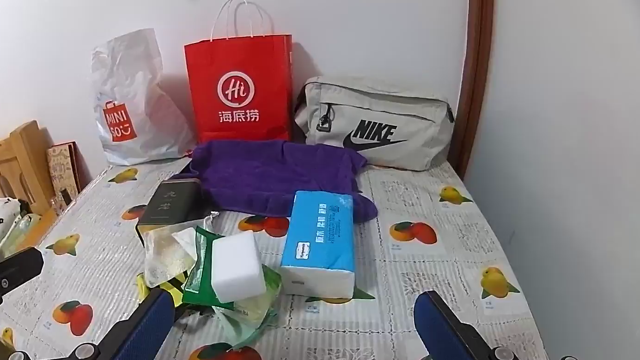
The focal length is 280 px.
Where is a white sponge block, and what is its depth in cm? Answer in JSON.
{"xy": [236, 259], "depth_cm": 28.6}
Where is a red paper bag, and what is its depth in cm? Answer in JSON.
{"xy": [238, 77], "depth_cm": 57.4}
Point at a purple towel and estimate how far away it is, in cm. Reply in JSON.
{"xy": [256, 178], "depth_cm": 57.3}
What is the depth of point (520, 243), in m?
0.50
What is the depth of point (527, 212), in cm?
47.8
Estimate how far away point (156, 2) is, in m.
0.54
